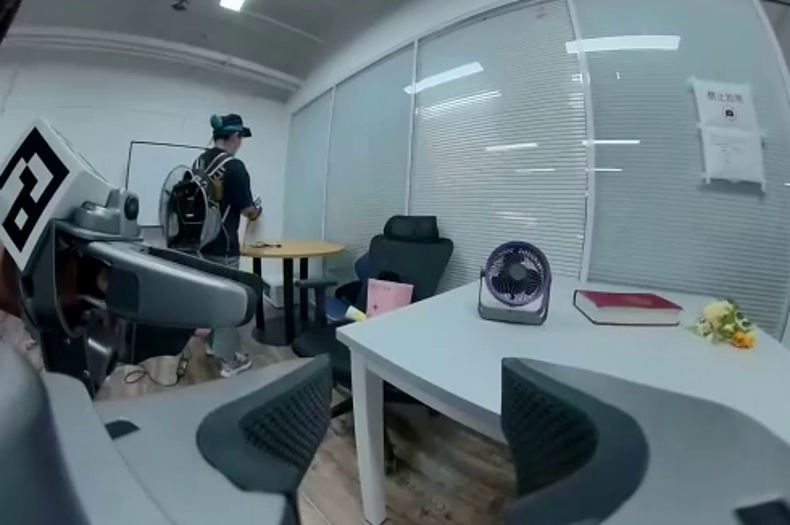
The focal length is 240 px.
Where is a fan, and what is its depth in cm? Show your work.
Location: (516, 282)
Edges: (480, 279), (551, 286)
Span in pixels = sqrt((551 - 480)^2 + (286 - 279)^2) = 71 px
Actual span ≈ 16.5 cm
Distance = focal length * actual span / span in pixels = 240 * 16.5 / 71 = 55.8 cm
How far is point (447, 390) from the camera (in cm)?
30.4
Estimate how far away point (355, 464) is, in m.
0.814
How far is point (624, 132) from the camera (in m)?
0.846
